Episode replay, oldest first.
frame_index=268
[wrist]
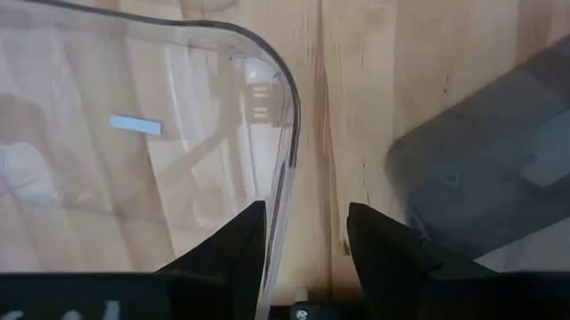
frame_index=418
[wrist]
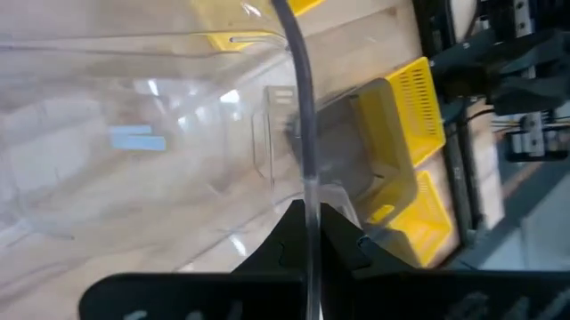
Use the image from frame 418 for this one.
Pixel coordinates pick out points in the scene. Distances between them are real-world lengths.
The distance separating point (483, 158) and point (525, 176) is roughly 260 cm.
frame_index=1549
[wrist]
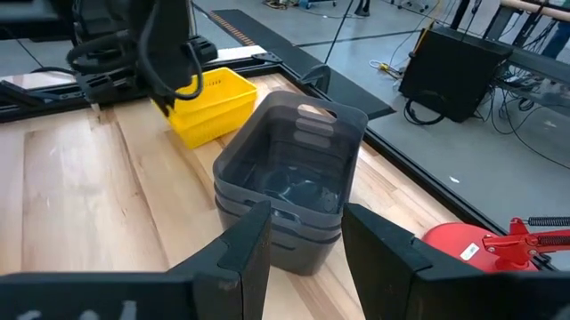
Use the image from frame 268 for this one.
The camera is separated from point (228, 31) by 19 cm.
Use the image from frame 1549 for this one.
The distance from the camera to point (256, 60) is 74 cm.
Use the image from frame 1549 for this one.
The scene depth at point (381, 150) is 53 cm.
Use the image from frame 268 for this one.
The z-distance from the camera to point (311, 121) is 21 cm.
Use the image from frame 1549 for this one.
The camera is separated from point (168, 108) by 44 cm.
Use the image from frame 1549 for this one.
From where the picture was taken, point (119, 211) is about 38 cm away.
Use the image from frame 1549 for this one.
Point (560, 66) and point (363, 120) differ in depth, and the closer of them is point (363, 120).
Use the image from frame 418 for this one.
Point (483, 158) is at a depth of 65 cm.
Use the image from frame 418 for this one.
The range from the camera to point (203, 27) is 34 cm.
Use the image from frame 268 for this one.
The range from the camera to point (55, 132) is 23 cm.
